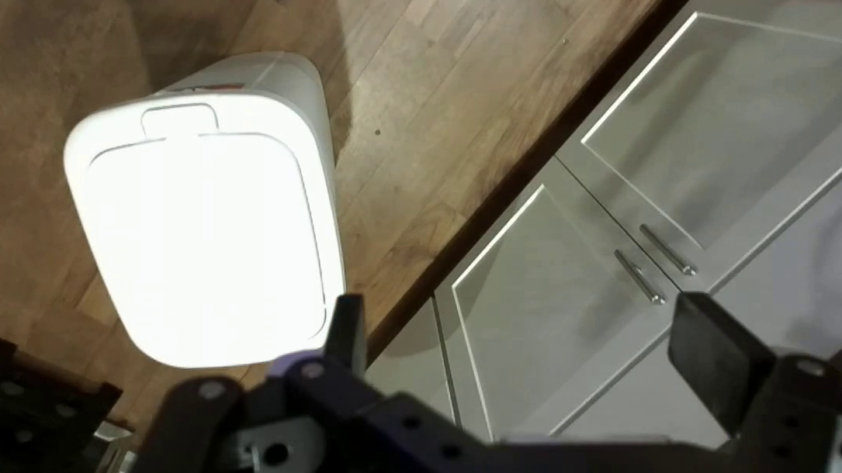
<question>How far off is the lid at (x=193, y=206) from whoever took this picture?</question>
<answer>Measured from the camera, the lid at (x=193, y=206) is 72.5 cm away.</answer>
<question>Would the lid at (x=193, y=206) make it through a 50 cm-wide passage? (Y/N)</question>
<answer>Y.</answer>
